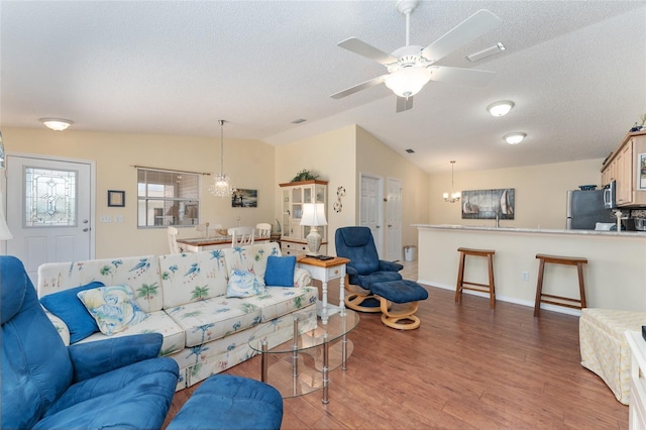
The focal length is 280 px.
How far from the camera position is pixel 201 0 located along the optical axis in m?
1.82

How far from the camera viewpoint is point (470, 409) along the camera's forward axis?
5.69ft

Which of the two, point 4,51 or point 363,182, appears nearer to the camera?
point 4,51

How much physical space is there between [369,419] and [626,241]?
347cm

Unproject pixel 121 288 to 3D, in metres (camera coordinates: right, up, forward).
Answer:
(-1.47, -0.54, 2.05)

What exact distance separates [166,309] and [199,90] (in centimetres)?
232

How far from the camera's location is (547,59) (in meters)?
2.98

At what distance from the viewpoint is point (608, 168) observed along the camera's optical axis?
518 centimetres

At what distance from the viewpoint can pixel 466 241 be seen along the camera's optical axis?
167 inches

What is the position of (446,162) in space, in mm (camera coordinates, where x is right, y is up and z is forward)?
(3032, 1300, 6879)

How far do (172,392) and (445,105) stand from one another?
4533mm

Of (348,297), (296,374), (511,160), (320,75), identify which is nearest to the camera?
(296,374)

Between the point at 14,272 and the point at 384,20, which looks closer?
the point at 14,272

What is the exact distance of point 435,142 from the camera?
572 centimetres

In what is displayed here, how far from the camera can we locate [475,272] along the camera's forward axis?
410cm

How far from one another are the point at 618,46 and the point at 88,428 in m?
4.79

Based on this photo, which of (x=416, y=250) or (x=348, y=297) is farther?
(x=416, y=250)

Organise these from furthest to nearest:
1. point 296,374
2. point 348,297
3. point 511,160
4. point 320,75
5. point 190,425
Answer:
point 511,160
point 348,297
point 320,75
point 296,374
point 190,425

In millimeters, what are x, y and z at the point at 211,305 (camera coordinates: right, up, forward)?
(-943, -764, 2371)

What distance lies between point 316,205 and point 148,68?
2.02 m

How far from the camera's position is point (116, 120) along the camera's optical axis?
3.83 metres

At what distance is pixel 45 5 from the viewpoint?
66.9 inches

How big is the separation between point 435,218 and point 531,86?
4.98m
